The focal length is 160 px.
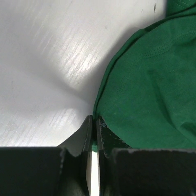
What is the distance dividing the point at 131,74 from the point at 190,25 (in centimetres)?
7.3

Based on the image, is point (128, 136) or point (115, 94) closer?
point (115, 94)

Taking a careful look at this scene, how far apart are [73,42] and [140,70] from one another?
0.072 meters

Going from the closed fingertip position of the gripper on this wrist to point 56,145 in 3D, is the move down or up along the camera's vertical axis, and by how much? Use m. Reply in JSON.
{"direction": "down", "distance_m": 0.030}

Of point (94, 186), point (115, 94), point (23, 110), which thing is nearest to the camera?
point (94, 186)

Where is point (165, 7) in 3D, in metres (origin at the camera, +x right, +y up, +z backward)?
(0.063, 0.084, -0.151)

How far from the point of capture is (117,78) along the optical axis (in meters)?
0.155

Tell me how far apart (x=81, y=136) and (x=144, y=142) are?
13.5cm

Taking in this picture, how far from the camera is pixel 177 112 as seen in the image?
18.6cm

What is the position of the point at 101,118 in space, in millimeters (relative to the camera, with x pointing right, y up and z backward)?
(3, -17, -134)

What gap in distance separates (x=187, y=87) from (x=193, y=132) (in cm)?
8.1

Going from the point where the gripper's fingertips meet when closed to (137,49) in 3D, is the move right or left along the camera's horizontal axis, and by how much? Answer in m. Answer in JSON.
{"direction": "right", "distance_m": 0.040}

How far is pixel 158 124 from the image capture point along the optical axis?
197mm

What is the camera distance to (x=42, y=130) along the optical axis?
0.153m

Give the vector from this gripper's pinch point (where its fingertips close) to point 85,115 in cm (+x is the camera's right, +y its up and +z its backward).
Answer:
(-1.0, 0.2, -1.5)

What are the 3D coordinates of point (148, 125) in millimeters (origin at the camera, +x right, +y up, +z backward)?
(62, -33, -194)

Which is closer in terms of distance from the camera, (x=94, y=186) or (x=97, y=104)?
(x=94, y=186)

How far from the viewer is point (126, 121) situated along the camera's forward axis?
0.597 feet

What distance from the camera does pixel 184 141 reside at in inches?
8.76

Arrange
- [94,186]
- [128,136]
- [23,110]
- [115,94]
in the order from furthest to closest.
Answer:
1. [128,136]
2. [115,94]
3. [23,110]
4. [94,186]

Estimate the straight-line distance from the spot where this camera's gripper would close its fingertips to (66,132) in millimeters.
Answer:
37

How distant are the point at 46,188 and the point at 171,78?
17.1 centimetres

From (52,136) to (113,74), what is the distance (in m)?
0.085

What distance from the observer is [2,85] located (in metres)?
0.126

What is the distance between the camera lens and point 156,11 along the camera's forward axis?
14.8 centimetres

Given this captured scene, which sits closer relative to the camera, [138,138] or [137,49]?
[137,49]

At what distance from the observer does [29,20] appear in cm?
11.5
